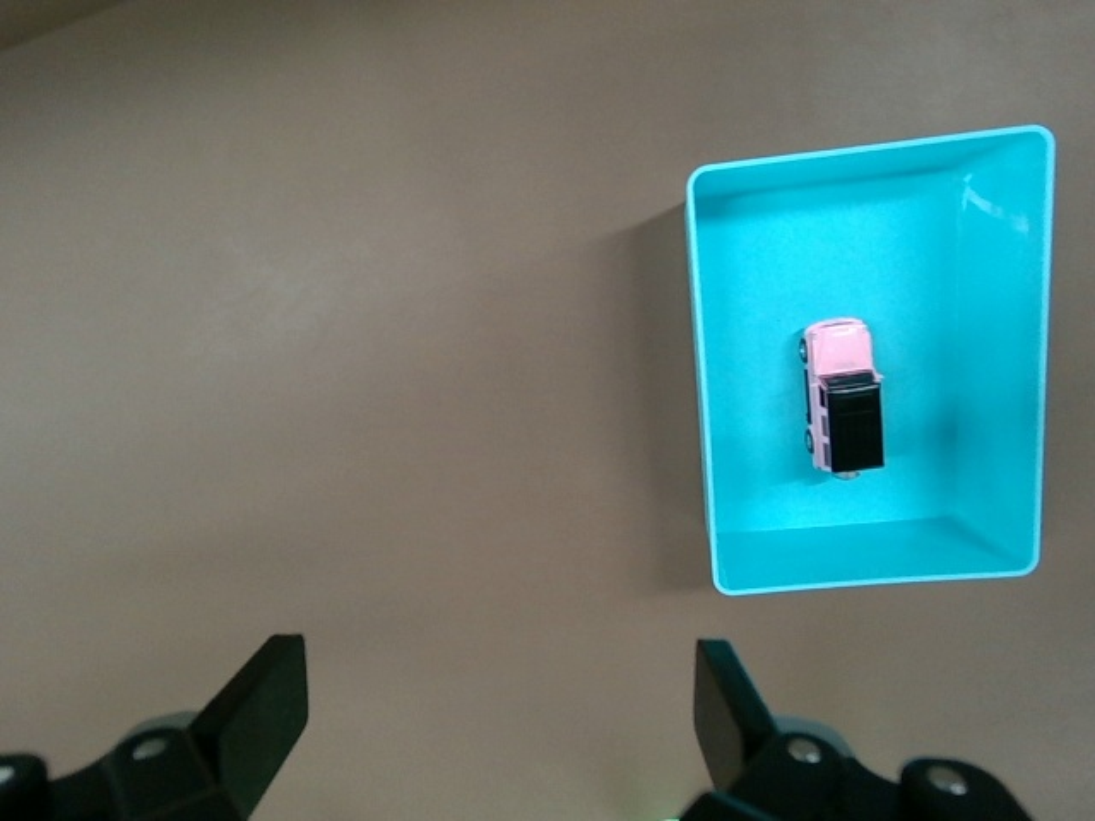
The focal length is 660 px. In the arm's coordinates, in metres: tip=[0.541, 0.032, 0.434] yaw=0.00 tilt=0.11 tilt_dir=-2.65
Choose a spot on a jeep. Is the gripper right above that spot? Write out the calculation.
Jeep: at (846, 399)
Spot straight below the gripper: (583, 396)
Offset right in the picture ≈ 0.212 m
Offset up in the picture ≈ 0.004 m
Picture right, in the arm's axes = (cos(yaw), sin(yaw)) = (cos(0.00), sin(0.00)) = (1.000, 0.000)
Picture up, in the arm's axes = (-sin(yaw), cos(yaw)) = (0.000, 1.000)
Move = offset right × picture right + offset up × picture up = 0.212 × (1.000, 0.000) + 0.004 × (0.000, 1.000) = (0.212, 0.004) m
New position = tip + move = (0.541, 0.032) + (0.212, 0.004) = (0.753, 0.036) m
Length of the move = √(0.212² + 0.004²) = 0.212 m
Lined up (within 0.02 m)? 0.212 ≥ 0.02, so no
